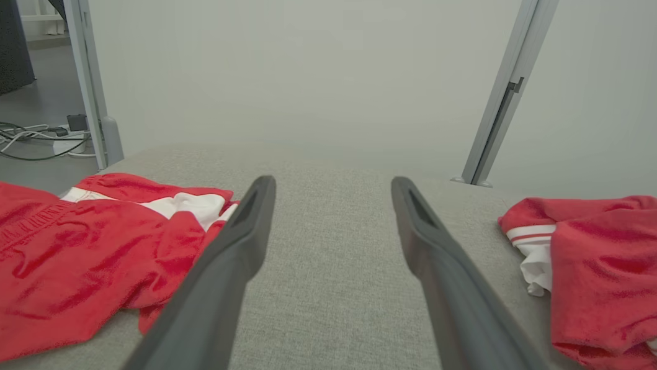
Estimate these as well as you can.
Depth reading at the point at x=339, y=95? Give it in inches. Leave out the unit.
27.9
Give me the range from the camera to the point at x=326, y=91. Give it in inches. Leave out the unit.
27.9
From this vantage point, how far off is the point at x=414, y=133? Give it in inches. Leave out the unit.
28.5
